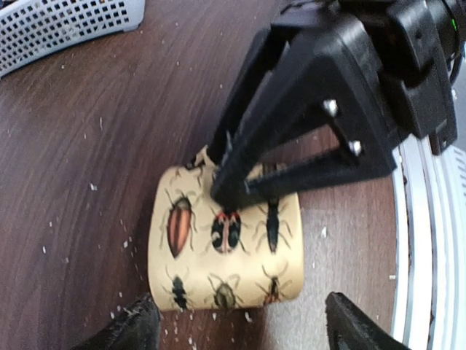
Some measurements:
wrist-cam end effector alignment to the white basket at (70, 25) (cm; use signs: + is right and down) = -21.5, -17.4
gripper approach distance the white basket at (70, 25) (cm) = 20.6
